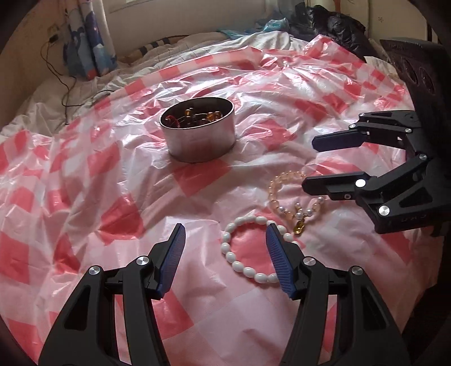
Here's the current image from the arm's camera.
Let me know the depth of the pink checked plastic sheet @ (99, 180).
(a) 18.7 centimeters (b) 2.4 centimeters (c) 9.4 centimeters (d) 4.7 centimeters
Answer: a
Is the breadth of the round metal tin @ (199, 137) smaller than 4 centimeters?
(a) Yes (b) No
Answer: b
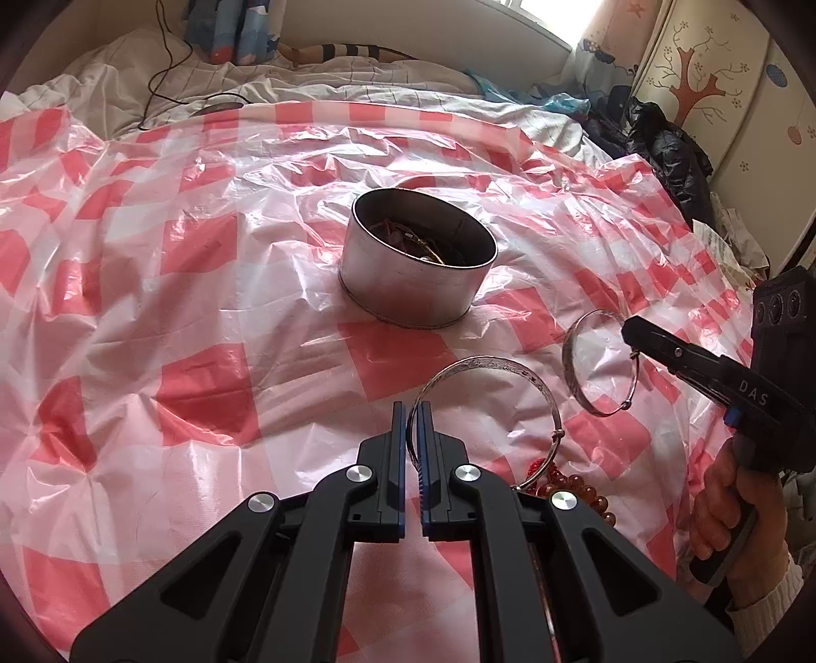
Let me know the depth of the round metal tin @ (408, 286).
(a) 17.3 centimeters (b) 31.5 centimeters
Answer: a
